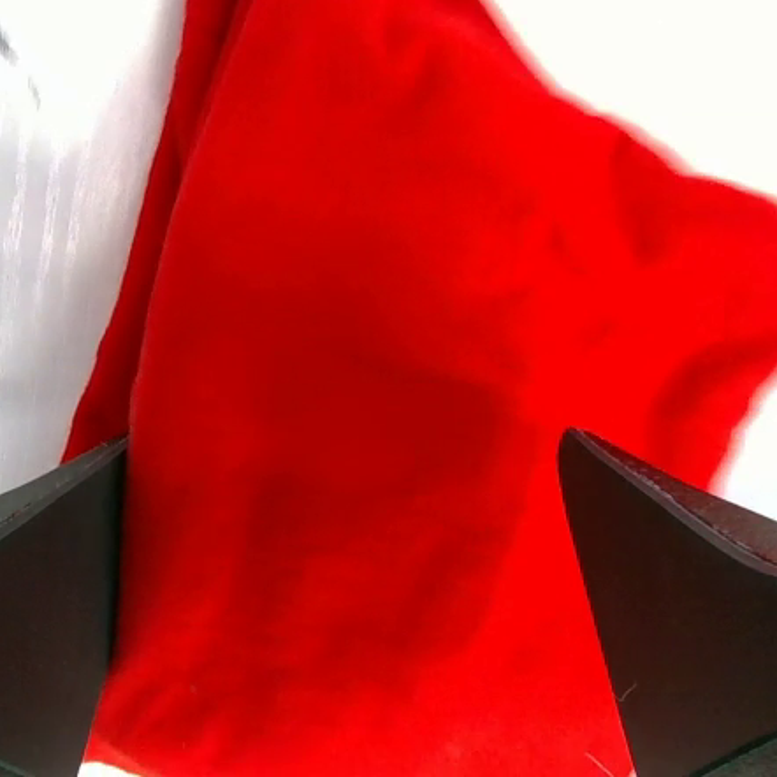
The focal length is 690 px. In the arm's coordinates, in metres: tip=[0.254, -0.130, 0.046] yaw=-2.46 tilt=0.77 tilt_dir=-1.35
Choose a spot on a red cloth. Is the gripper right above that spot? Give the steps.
Red cloth: at (406, 266)
Where the gripper would land: (342, 446)
Error right in the picture: about 0.015 m
Error up in the picture: about 0.038 m
Picture right, in the arm's axes = (cos(yaw), sin(yaw)) = (cos(-2.46), sin(-2.46)) = (-0.777, -0.630)
Picture up, in the arm's axes = (-sin(yaw), cos(yaw)) = (0.630, -0.777)
Move = error right * picture right + error up * picture up = 0.015 * (-0.777, -0.630) + 0.038 * (0.630, -0.777) = (0.012, -0.039) m
New position = tip + move = (0.254, -0.130) + (0.012, -0.039) = (0.266, -0.169) m
Length of the move = sqrt(0.012^2 + (-0.039)^2) = 0.041 m
Lined up (within 0.02 m)? 0.041 >= 0.02, so no
